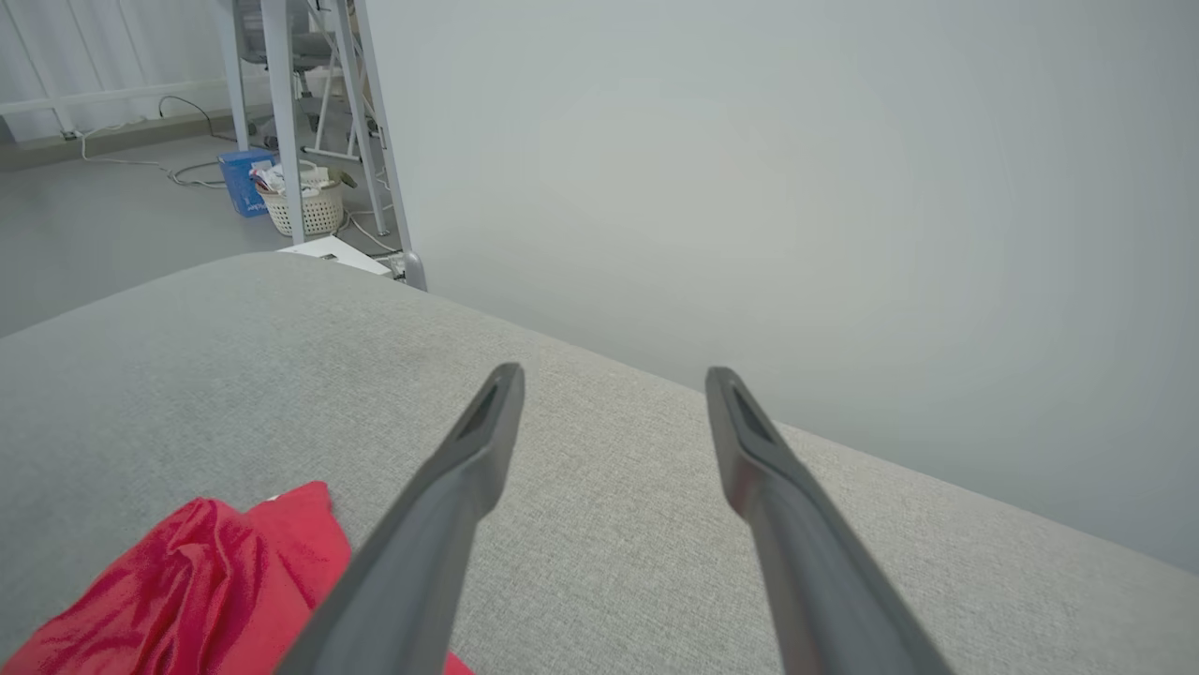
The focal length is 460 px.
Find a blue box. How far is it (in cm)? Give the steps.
Position in the image: (239, 160)
Edges: (245, 151), (255, 214)
Apparent size = √((255 - 245)² + (214 - 151)²) = 64 px
True size ≈ 21.8 cm
Depth = focal length × true size / apparent size = 460 × 21.8 / 64 = 156.7 cm
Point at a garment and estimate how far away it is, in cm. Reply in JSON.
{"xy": [201, 603], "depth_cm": 18.4}
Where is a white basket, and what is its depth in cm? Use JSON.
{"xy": [322, 204], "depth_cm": 143.4}
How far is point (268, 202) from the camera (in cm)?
149.2
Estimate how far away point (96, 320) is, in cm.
44.7
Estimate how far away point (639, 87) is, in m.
0.480
